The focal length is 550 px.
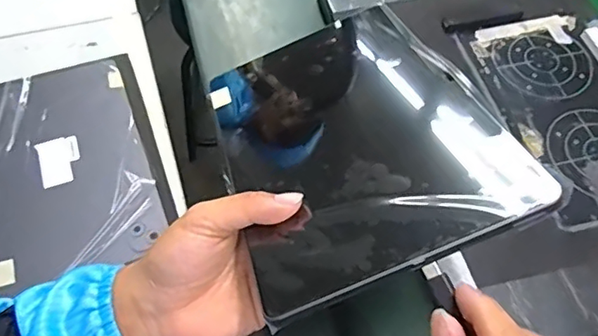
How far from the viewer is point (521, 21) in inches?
21.11

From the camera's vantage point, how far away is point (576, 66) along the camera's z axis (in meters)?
0.513

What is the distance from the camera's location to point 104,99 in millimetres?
600

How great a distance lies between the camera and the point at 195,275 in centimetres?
33.0

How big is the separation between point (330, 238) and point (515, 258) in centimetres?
18.7

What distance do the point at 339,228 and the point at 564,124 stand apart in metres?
0.273

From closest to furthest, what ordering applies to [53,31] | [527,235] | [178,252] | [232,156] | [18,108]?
[178,252] → [232,156] → [527,235] → [18,108] → [53,31]

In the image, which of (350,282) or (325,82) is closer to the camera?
(350,282)

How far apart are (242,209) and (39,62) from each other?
1.525ft

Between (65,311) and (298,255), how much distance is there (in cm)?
15.9

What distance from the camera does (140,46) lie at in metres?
0.698

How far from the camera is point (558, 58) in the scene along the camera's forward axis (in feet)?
1.697

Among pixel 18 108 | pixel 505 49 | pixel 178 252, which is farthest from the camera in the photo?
pixel 18 108

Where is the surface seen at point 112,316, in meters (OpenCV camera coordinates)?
(-0.118, 0.093, 0.345)

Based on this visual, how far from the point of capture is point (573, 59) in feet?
1.697

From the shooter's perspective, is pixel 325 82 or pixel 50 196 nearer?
pixel 325 82

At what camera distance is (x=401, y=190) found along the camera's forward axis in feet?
1.049

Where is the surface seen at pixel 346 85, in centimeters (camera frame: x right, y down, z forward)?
(3.4, -6.1, 40.4)

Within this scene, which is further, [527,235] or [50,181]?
[50,181]

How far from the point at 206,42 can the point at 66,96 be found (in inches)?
7.12

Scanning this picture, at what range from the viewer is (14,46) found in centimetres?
66.3

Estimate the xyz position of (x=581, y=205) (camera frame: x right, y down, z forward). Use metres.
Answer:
(0.221, 0.029, 0.444)

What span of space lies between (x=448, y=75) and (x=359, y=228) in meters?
0.134
